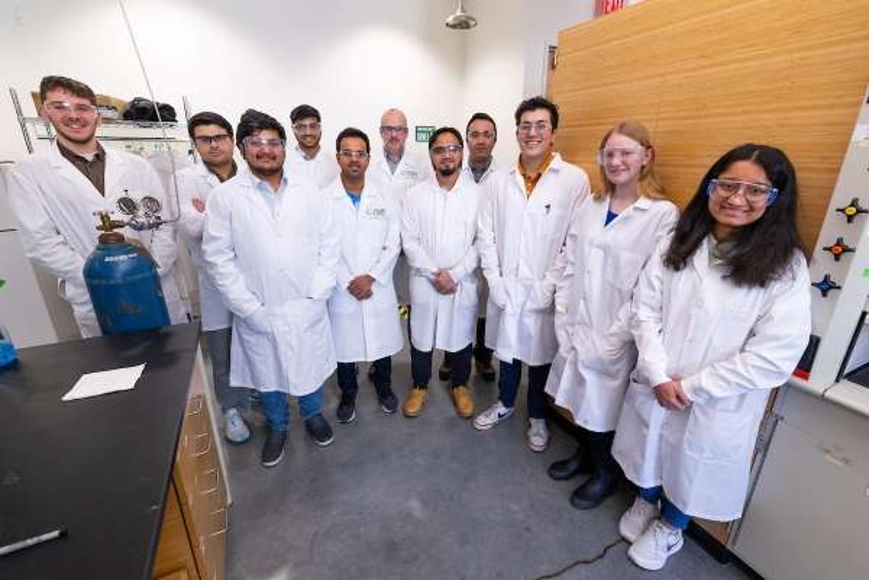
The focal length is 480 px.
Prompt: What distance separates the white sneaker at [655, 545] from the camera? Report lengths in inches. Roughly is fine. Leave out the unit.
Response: 65

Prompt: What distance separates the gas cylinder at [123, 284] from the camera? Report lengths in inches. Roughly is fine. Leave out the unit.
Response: 56

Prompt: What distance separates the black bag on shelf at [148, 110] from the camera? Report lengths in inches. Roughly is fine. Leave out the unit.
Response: 115

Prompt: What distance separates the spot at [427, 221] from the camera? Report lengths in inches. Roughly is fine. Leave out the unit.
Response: 88

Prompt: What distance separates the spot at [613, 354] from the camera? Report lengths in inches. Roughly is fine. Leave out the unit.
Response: 67

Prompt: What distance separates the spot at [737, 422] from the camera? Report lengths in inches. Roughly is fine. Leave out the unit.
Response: 55

